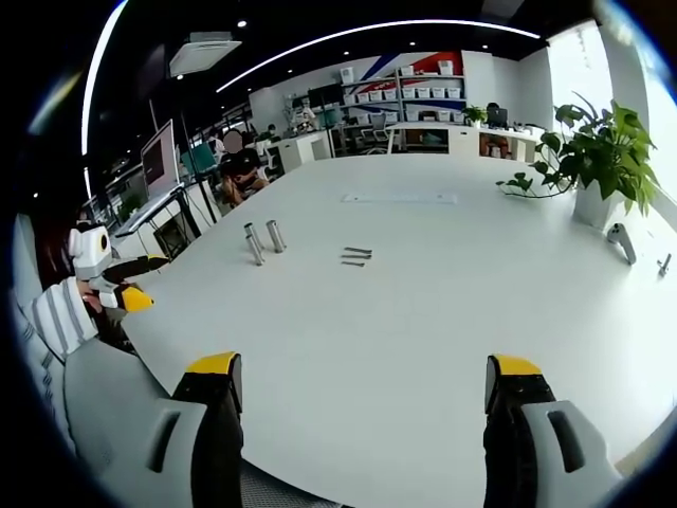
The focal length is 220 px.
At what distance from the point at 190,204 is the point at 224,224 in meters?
1.577

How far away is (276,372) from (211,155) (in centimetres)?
194.2

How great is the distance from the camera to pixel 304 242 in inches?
17.47

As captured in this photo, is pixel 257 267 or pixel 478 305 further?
pixel 257 267

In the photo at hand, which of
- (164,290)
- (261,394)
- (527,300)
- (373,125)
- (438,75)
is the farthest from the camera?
(373,125)

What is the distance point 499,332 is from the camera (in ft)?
0.701

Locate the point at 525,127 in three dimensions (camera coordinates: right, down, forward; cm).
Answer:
(271.4, -207.0, 228.1)

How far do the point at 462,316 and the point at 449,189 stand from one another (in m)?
0.430

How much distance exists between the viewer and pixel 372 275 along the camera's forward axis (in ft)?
1.095

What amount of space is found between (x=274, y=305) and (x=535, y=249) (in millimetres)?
461

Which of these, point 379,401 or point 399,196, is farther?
point 399,196

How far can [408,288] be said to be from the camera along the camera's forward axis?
11.84 inches

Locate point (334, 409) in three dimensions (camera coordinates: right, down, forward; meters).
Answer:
(-0.018, 0.148, 0.183)

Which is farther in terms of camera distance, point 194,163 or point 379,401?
point 194,163

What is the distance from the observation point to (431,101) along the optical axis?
12.835 feet

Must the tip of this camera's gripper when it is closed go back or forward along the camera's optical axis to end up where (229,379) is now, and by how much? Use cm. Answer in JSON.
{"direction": "back", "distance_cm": 5.4}

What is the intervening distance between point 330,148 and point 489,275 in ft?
13.685

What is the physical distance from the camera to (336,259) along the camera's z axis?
0.380 meters

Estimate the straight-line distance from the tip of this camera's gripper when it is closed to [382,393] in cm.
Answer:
10.0

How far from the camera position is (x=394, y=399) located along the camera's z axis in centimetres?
18.4

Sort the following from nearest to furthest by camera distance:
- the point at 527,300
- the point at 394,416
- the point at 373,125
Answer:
1. the point at 394,416
2. the point at 527,300
3. the point at 373,125

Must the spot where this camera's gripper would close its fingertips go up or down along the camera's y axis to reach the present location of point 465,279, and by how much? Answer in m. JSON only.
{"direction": "up", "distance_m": 0.031}

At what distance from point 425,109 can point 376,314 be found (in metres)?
5.395

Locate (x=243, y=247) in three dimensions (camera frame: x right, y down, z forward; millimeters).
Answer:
(-255, -26, 477)

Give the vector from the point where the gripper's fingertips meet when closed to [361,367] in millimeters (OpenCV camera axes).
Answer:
(4, 55, 93)

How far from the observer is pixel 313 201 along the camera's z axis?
62.4cm

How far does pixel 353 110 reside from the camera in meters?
4.668
